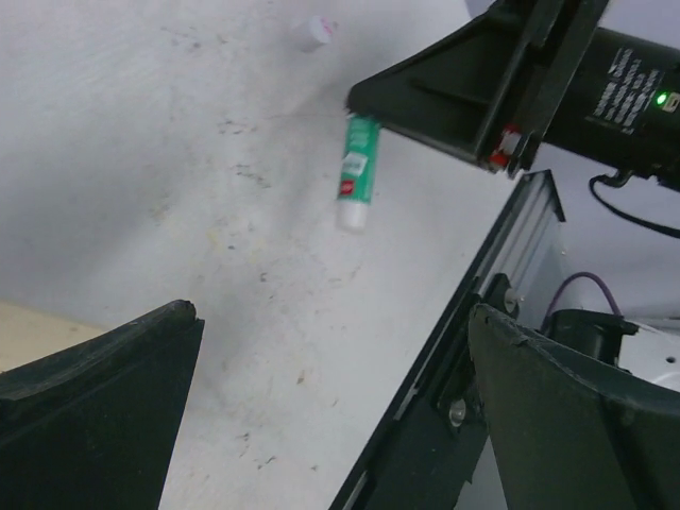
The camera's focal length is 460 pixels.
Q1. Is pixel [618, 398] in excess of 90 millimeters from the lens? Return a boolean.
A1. False

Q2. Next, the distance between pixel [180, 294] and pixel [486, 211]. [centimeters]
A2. 38.5 centimeters

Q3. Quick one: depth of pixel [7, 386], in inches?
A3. 3.1 inches

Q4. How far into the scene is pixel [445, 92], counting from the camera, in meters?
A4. 0.225 meters

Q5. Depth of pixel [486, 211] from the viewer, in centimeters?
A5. 53.9 centimeters

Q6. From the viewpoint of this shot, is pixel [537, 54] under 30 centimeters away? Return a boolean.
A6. True

